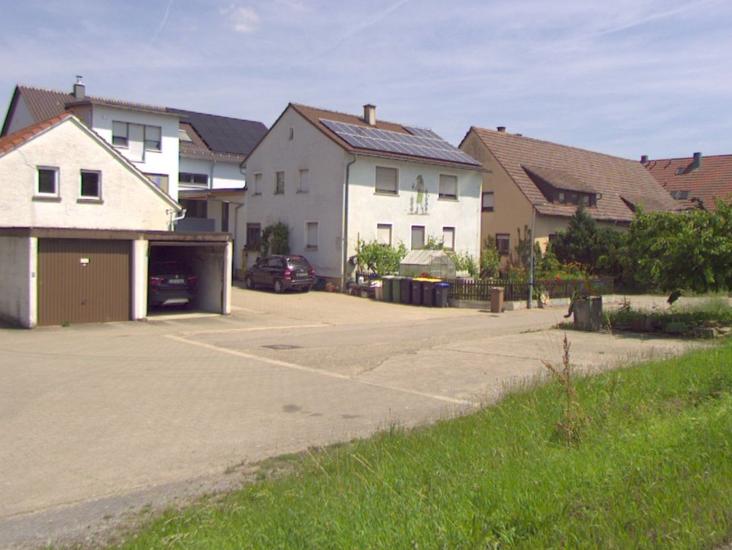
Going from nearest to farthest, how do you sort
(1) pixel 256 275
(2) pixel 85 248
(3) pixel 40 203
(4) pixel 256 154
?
(2) pixel 85 248 → (3) pixel 40 203 → (1) pixel 256 275 → (4) pixel 256 154

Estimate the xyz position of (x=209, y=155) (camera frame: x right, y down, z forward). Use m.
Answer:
(-9.50, -6.98, 39.51)

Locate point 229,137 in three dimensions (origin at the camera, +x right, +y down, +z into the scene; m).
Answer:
(-8.93, -8.65, 42.62)

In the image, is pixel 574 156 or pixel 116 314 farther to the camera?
pixel 574 156

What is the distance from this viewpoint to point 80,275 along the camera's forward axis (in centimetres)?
1744

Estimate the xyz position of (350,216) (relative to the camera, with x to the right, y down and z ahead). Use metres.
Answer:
(-0.75, -2.73, 31.74)

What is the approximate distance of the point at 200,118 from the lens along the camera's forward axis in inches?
1701

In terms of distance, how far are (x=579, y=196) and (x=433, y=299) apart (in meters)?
23.7

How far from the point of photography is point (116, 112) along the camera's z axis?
35.3 metres

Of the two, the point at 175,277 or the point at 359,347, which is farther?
the point at 175,277

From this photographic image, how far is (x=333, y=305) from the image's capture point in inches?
1020

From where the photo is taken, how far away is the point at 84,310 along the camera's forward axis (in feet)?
57.7

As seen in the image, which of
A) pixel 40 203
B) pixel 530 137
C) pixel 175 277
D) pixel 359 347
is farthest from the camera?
pixel 530 137

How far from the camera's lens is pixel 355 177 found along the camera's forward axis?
1252 inches

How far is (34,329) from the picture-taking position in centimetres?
1638

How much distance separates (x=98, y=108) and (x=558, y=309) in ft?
83.4

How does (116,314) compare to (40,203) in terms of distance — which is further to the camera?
(40,203)

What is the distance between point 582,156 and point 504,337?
135ft

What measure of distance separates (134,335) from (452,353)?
24.9 ft

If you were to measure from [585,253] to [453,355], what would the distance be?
27880 mm

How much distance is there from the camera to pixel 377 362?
41.5 ft

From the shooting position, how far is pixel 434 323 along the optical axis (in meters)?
20.4

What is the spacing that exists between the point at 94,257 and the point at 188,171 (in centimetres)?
2220
